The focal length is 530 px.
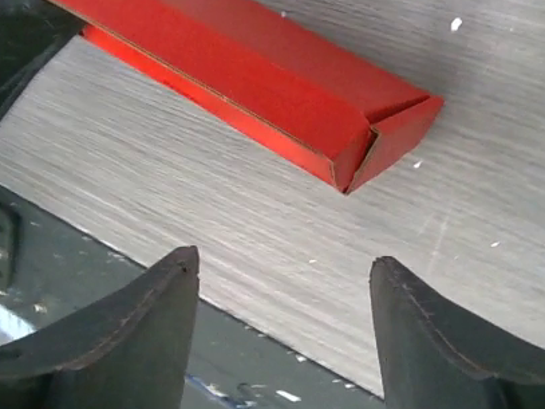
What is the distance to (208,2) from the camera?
214mm

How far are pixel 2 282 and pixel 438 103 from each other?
1.155 feet

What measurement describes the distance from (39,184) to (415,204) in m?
0.259

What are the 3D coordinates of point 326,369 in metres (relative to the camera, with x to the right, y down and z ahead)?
(0.030, 0.093, 0.294)

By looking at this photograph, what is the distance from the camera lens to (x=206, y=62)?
0.165 meters

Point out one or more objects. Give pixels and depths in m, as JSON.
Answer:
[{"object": "box", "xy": [251, 70], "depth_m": 0.164}]

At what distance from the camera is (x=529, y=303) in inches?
9.06

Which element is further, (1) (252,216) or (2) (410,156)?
(1) (252,216)

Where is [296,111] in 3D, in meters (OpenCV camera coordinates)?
(0.007, -0.027, 0.154)

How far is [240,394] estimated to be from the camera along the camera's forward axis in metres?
0.331

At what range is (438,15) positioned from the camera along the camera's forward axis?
215 millimetres

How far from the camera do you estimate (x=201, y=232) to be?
12.17 inches

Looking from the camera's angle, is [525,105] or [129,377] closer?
[129,377]

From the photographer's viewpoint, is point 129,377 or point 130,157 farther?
point 130,157

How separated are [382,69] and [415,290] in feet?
0.462

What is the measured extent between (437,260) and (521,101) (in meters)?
0.081

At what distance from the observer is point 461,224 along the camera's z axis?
0.772 feet

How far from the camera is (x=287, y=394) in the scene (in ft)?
1.026
